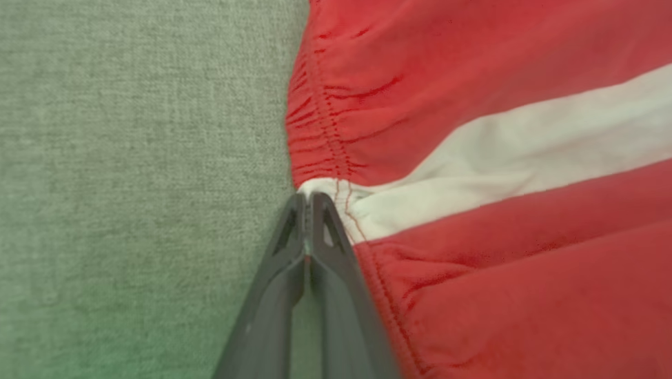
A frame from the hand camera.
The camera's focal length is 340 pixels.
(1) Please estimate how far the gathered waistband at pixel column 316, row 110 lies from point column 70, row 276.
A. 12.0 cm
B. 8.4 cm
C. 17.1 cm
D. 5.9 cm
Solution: B. 8.4 cm
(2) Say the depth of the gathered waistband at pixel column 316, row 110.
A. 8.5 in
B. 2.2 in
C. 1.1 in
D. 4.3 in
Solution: D. 4.3 in
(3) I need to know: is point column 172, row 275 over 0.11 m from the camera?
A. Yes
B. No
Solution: B. No
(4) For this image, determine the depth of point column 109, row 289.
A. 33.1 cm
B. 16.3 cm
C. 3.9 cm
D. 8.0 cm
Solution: D. 8.0 cm
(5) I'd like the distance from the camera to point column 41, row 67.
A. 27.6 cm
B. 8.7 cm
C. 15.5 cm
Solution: B. 8.7 cm
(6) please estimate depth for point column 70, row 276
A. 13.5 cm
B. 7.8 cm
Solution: B. 7.8 cm
